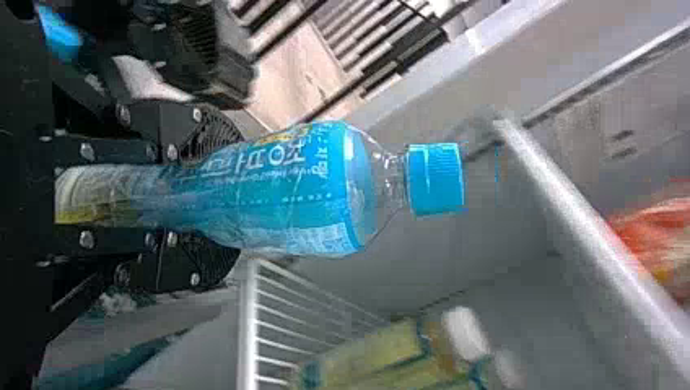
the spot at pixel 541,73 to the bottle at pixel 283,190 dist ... 265mm
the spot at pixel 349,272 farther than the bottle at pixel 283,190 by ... 340mm
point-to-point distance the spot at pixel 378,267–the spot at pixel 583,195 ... 263mm
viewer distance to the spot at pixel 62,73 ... 101mm
